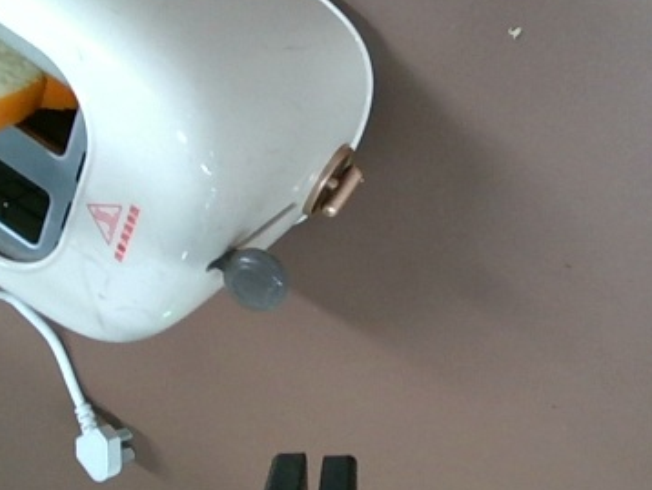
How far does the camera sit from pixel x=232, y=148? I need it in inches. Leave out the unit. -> 9.3
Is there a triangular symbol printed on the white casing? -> Yes, there is.
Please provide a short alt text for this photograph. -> White appliance on a brown surface
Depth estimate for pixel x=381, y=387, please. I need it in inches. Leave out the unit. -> 17.0
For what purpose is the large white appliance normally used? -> Toasting bread
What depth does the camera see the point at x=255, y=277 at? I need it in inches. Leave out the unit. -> 9.9
